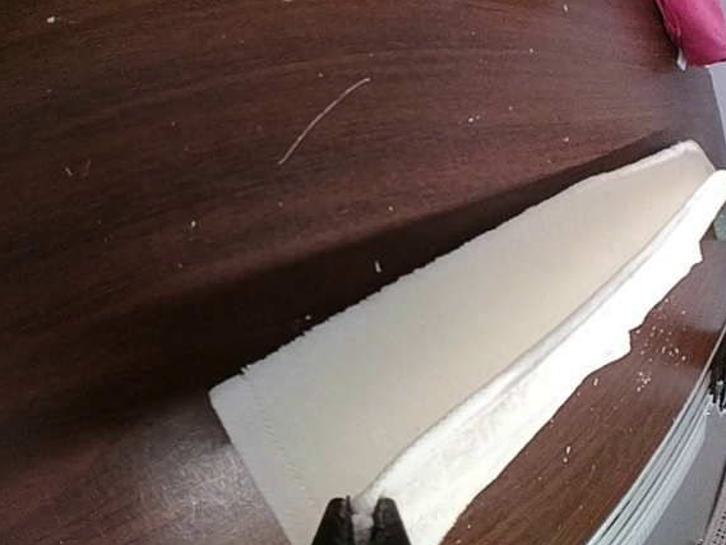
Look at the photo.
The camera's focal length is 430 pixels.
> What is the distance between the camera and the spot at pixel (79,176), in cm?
Approximately 11.1 centimeters.
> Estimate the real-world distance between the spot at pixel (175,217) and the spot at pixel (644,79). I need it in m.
Approximately 0.414 meters.
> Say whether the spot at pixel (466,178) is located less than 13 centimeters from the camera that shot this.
No.
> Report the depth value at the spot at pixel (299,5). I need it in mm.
Approximately 147 millimeters.
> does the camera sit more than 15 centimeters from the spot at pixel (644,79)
Yes.
